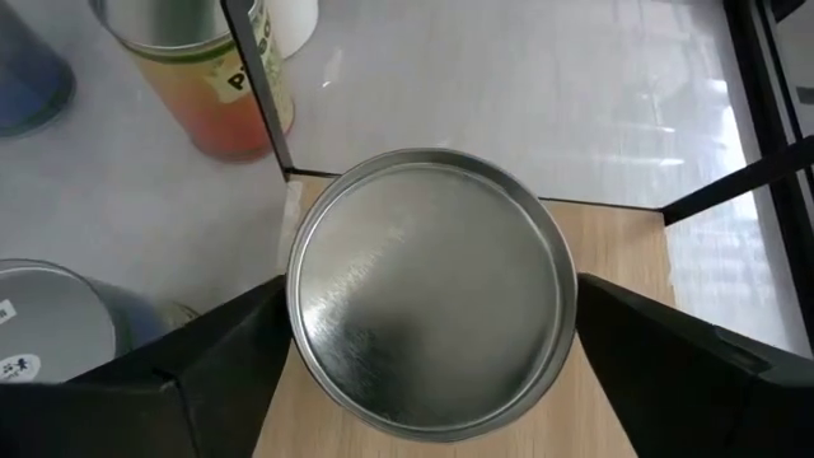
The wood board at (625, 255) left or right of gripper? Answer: right
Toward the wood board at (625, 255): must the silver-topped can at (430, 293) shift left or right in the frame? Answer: right
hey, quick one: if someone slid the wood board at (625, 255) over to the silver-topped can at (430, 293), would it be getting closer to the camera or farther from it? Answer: closer
